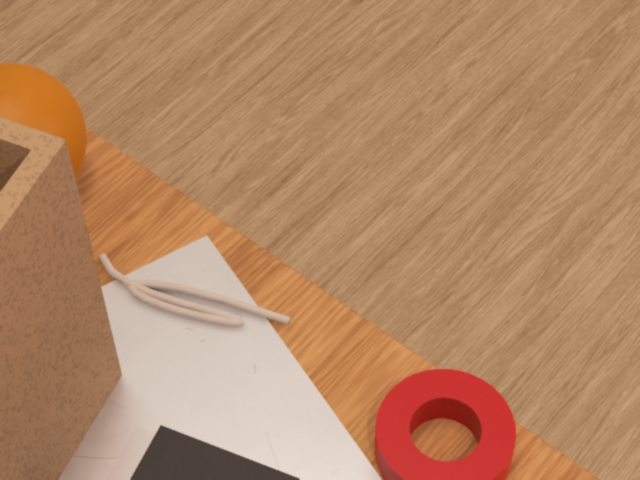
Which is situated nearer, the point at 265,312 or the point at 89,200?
the point at 265,312

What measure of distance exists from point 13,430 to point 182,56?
146.3cm

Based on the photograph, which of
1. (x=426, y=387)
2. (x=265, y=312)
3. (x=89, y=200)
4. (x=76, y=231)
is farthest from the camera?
(x=89, y=200)

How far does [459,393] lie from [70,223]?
0.195 m

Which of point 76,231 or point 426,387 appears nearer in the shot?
point 76,231

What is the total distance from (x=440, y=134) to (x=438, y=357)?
0.353m

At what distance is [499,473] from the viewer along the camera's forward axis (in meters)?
0.610

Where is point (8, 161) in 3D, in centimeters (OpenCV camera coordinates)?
(-11.9, -3.0, 53.7)

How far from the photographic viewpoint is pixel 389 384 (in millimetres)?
659

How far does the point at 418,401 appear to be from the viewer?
2.073 ft

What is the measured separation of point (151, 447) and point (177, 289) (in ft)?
0.419

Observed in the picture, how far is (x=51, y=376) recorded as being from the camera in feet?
1.922

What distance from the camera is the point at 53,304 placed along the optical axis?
56.4cm

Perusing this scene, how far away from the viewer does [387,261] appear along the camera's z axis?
1.774 meters

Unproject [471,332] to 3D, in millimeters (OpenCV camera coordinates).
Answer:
(184, 112, 1709)

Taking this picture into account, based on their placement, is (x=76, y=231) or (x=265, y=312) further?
(x=265, y=312)

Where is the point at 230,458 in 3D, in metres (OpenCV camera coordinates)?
(-0.036, 0.089, 0.572)

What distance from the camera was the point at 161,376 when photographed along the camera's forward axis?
66.2cm

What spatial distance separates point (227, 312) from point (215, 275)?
2.6 cm

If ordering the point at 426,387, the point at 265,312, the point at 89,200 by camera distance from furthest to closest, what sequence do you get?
the point at 89,200
the point at 265,312
the point at 426,387

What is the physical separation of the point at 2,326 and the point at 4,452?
0.066m

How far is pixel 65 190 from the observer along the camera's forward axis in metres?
0.540

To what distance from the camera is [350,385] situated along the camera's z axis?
0.659 metres
